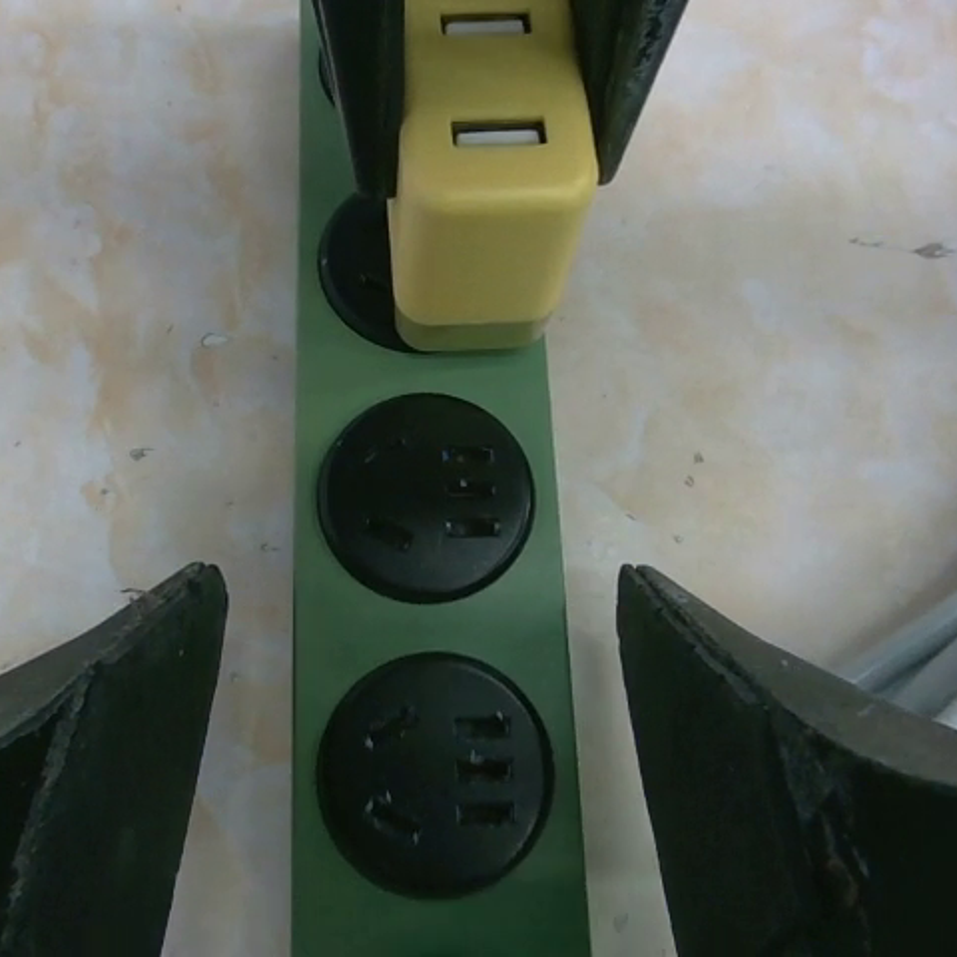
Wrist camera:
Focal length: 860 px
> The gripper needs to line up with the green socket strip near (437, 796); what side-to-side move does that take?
Right by 0.3 cm
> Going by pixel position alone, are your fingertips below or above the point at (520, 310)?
Below
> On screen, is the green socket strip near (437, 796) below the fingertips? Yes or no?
Yes
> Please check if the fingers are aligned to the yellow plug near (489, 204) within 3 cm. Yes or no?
No
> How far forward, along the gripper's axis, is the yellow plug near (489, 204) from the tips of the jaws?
1.8 cm
